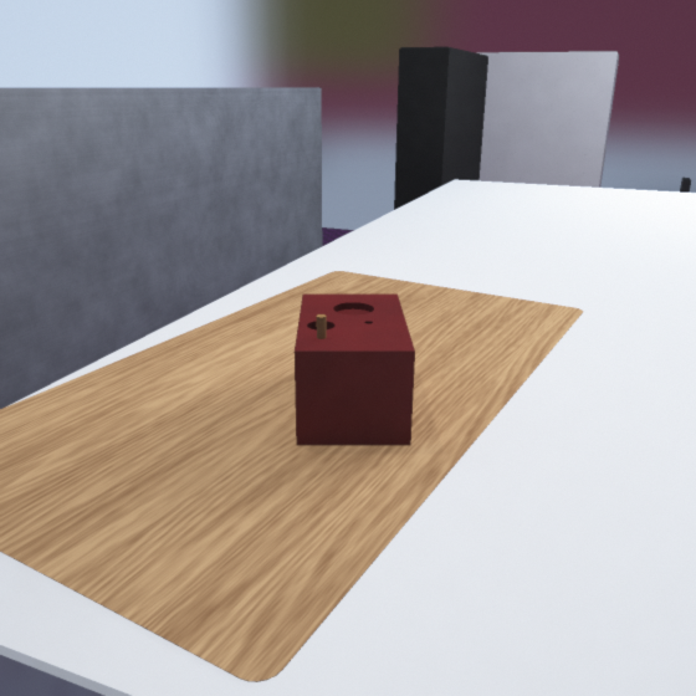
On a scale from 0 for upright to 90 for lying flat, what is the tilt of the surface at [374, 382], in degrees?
0°
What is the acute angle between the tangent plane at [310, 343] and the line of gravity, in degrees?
89°
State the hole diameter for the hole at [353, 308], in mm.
25 millimeters
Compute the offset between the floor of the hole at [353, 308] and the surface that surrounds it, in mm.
4 millimeters
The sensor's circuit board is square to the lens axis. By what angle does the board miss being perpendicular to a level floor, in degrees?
21°
